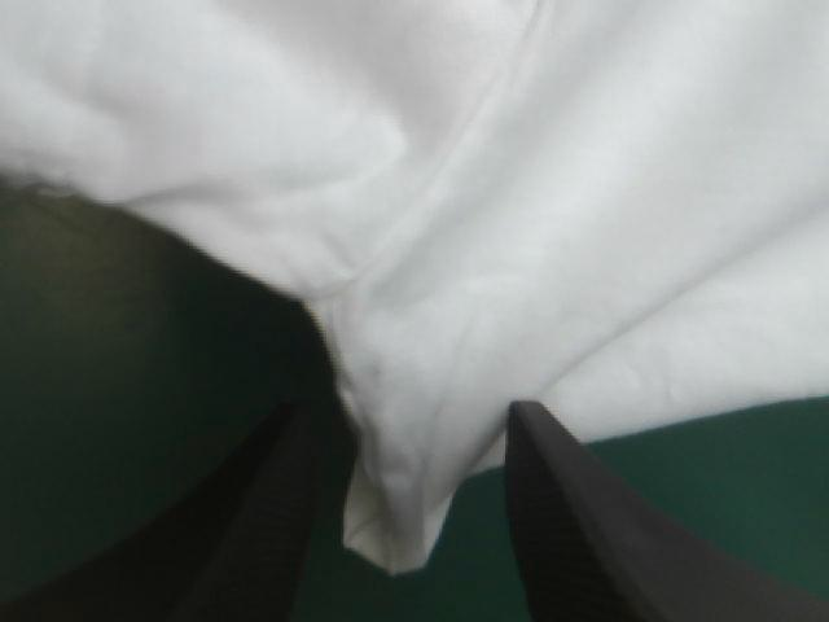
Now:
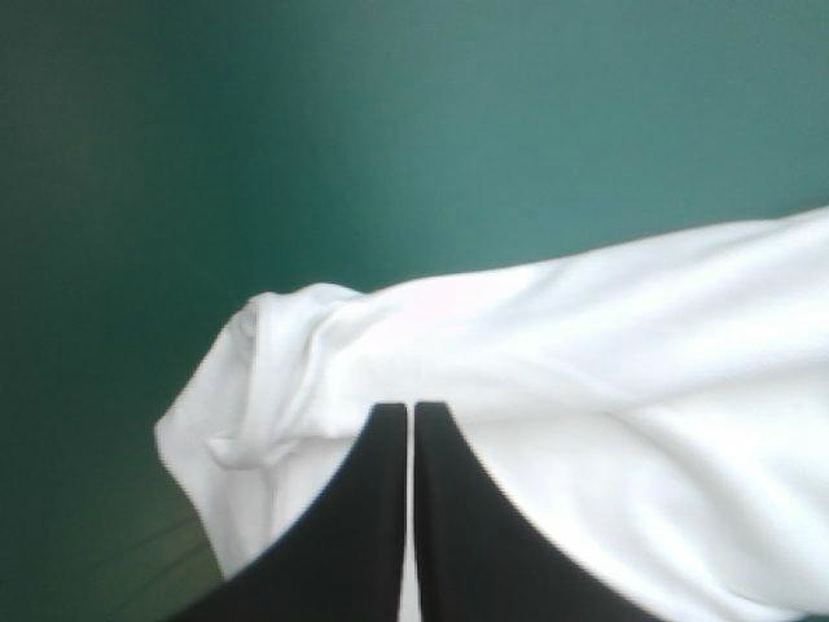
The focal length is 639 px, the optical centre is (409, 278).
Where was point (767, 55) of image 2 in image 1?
out of view
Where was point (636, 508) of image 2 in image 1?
out of view
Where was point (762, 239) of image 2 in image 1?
out of view
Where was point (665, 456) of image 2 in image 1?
out of view
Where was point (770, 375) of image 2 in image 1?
out of view
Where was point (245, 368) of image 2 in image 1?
out of view
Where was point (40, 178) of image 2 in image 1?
out of view
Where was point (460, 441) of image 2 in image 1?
on the gripper
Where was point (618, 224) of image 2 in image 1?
out of view
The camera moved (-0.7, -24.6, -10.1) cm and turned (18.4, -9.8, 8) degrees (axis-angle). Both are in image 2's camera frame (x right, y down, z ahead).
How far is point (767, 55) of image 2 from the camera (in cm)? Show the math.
Same point in image 1: out of view, so can't triangulate
Depth ~ 22.9 cm
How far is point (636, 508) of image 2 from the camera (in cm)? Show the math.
Same point in image 1: out of view, so can't triangulate
Depth ~ 22.9 cm
